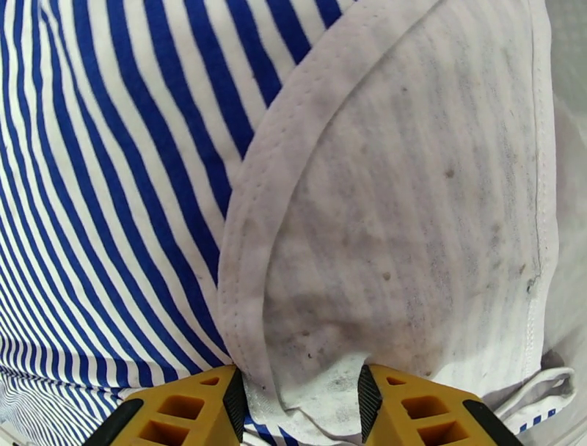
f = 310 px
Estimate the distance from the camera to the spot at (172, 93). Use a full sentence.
The spot at (172, 93) has a depth from the camera of 6.2 cm.
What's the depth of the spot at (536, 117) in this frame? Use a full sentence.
The spot at (536, 117) lies at roughly 6.2 cm from the camera.
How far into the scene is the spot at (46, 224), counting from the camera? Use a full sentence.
Looking through the camera, the spot at (46, 224) is about 7.2 cm away.
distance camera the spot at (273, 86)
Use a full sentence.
As far as I can tell, the spot at (273, 86) is 6.3 cm from the camera.
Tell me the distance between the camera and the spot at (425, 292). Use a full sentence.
From where the picture was taken, the spot at (425, 292) is about 7.9 cm away.
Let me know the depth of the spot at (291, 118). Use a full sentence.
From the lens, the spot at (291, 118) is about 6.3 cm away.
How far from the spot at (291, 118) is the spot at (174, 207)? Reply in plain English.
Straight-line distance, the spot at (174, 207) to the spot at (291, 118): 3.5 cm.
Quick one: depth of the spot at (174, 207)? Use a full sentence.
Along the camera's viewing axis, the spot at (174, 207) is 7.1 cm out.
